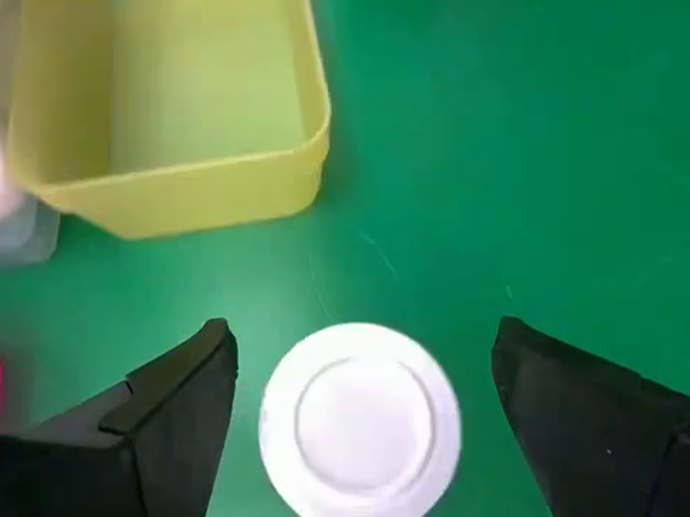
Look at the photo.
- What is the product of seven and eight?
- Fifty-six
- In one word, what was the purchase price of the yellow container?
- Unknown
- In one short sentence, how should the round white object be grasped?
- Grip it gently by its opposite sides.
- Camera distance of the surface at column 630, row 389?
- About 7.1 centimeters
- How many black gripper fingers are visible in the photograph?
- Two gripper fingers
- distance camera the spot seen at column 358, row 421
- About 9.4 centimeters
